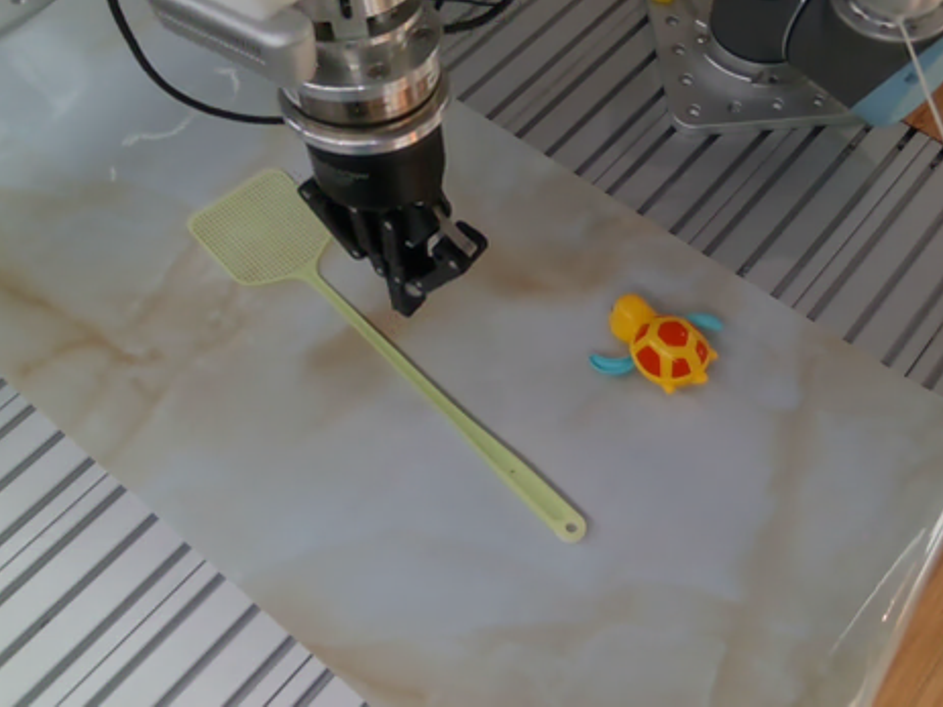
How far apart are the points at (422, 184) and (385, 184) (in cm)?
2.3
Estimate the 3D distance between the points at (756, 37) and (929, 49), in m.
0.184
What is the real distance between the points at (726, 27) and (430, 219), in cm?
57.0
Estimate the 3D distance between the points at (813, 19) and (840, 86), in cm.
6.8
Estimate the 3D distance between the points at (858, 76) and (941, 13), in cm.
8.8
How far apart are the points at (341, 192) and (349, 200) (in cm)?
0.6
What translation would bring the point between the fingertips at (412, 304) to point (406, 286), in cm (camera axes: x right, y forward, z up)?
0.3, -4.0, 1.0
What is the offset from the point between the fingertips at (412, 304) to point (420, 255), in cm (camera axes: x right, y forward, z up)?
1.2, -4.0, 2.9
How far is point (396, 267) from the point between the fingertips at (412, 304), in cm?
5.4
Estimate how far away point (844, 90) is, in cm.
89.9
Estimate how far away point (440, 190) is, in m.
0.531
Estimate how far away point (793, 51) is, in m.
0.923
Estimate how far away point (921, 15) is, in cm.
81.0
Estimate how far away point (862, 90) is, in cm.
88.1
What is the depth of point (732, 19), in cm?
96.5
